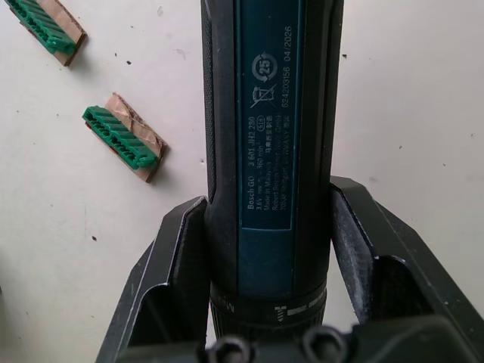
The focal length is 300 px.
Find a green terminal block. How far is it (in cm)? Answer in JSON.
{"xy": [108, 128], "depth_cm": 16.4}
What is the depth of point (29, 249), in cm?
20.9
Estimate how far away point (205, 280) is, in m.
0.080
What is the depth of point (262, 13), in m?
0.061
